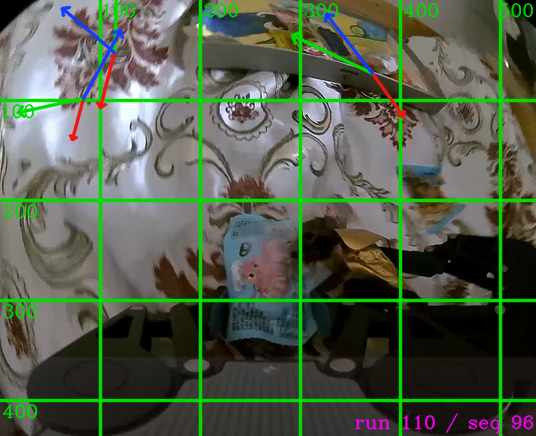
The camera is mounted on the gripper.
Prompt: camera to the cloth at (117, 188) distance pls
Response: It's about 16.7 cm away.

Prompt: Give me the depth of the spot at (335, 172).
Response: It's roughly 23.7 cm from the lens.

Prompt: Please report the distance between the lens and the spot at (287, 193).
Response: It's roughly 21.2 cm from the lens.

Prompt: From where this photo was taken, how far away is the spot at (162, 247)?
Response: The spot at (162, 247) sits about 16.4 cm away.

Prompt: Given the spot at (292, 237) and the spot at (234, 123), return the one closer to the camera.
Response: Should be the spot at (292, 237).

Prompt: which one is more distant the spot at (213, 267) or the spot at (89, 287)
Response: The spot at (213, 267), by depth.

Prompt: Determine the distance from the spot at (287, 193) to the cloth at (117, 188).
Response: About 14.2 cm, straight-line.

